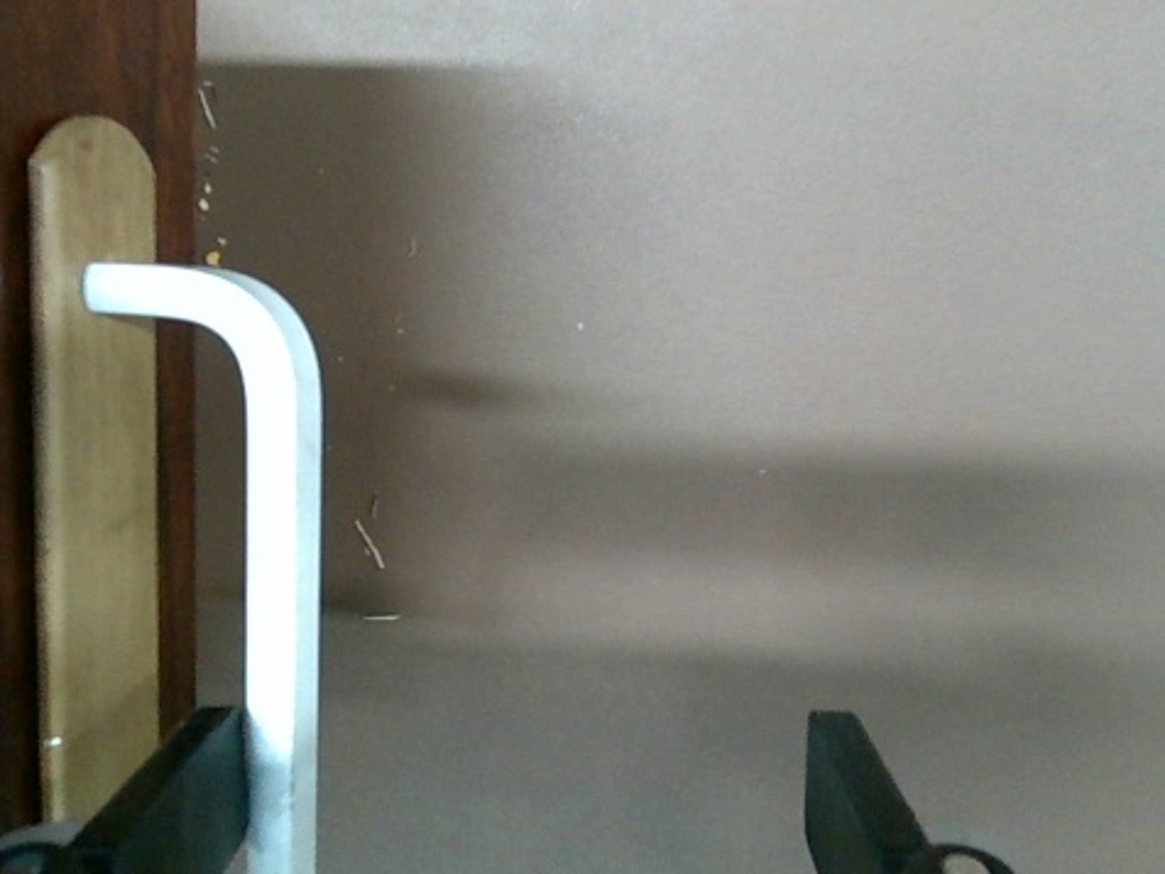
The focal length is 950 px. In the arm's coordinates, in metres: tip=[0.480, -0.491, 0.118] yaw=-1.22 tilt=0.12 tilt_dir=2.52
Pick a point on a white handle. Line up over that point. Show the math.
White handle: at (236, 307)
Where the gripper would land: (597, 511)
Gap right in the image: about -0.038 m
Gap up in the image: about 0.076 m
Image right, in the arm's axes = (cos(yaw), sin(yaw)) = (cos(-1.22), sin(-1.22)) = (0.344, -0.939)
Image up, in the arm's axes = (-sin(yaw), cos(yaw)) = (0.939, 0.344)
Move = gap right * image right + gap up * image up = -0.038 * (0.344, -0.939) + 0.076 * (0.939, 0.344) = (0.058, 0.062) m
Goal = tip + move = (0.480, -0.491) + (0.058, 0.062) = (0.538, -0.429) m
Distance to move = sqrt(0.058^2 + 0.062^2) = 0.085 m
Lined up already (within 0.02 m)? 0.085 >= 0.02, so no
